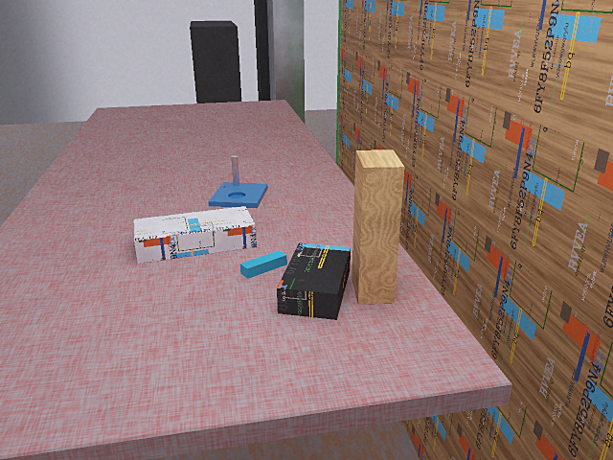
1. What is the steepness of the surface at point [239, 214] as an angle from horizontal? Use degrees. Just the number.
0
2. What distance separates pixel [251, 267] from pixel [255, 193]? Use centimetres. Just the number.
30.1
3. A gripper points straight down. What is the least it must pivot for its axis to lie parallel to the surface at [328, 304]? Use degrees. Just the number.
0
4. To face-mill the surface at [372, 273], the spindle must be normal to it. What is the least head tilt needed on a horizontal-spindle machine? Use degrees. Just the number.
0
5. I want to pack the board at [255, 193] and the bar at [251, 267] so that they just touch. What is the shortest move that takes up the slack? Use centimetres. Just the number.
20.4
